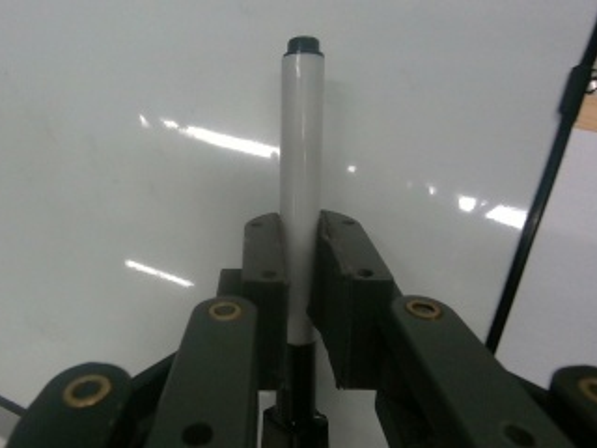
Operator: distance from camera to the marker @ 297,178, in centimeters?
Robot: 9.2 cm
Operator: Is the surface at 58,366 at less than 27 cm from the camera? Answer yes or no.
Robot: Yes
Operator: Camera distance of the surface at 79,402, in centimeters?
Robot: 5.3 cm
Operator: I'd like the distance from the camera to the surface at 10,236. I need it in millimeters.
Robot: 132 mm
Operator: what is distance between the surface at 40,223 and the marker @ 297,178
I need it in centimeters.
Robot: 9.6 cm
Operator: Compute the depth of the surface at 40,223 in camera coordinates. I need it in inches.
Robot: 5.1 in
